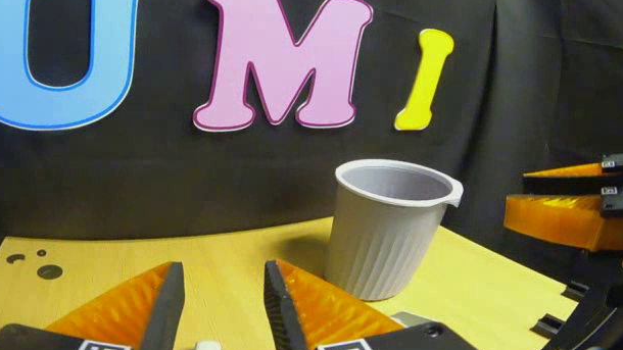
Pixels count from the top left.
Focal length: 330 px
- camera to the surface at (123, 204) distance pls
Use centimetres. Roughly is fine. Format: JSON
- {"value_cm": 49}
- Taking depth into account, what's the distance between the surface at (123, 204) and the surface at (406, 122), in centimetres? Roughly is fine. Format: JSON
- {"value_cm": 61}
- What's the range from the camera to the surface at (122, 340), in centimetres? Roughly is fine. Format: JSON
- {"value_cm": 7}
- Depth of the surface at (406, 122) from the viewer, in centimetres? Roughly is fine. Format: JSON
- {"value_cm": 71}
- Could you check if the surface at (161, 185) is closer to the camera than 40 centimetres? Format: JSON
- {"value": false}
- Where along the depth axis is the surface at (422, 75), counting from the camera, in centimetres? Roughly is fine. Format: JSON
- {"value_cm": 67}
